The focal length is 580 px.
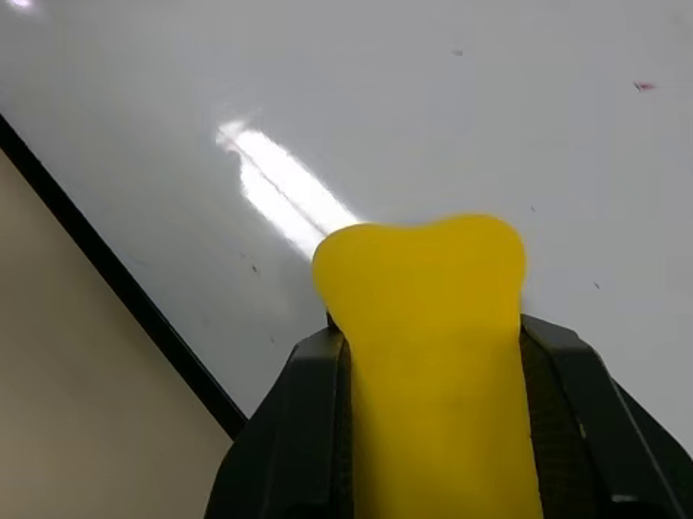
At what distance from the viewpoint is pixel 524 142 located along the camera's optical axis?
13.8cm

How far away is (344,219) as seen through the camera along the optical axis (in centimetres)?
13.5

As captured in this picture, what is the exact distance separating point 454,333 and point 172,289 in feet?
0.226

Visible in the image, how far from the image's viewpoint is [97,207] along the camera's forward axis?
137 millimetres

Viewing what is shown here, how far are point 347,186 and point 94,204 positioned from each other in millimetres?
59

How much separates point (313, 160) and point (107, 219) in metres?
0.049

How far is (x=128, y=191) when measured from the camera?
13.8 centimetres

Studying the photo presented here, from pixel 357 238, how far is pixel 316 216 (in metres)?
0.038

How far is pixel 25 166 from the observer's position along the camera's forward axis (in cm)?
14.2

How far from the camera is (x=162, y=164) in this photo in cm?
14.0

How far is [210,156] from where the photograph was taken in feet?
0.462

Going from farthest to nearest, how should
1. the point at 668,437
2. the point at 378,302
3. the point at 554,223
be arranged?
the point at 554,223 > the point at 378,302 > the point at 668,437

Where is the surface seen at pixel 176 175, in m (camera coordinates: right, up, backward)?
(-0.040, 0.020, -0.139)

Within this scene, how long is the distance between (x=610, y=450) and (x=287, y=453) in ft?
0.118

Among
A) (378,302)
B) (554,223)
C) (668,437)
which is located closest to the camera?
(668,437)

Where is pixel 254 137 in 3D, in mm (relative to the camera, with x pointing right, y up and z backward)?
(-22, 29, -142)

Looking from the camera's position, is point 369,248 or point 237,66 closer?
point 369,248

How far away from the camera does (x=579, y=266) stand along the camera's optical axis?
128 mm

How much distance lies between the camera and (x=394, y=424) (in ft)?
0.276

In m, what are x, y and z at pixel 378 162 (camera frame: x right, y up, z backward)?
(0.008, 0.023, -0.139)

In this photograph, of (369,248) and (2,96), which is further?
(2,96)

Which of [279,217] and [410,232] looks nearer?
[410,232]
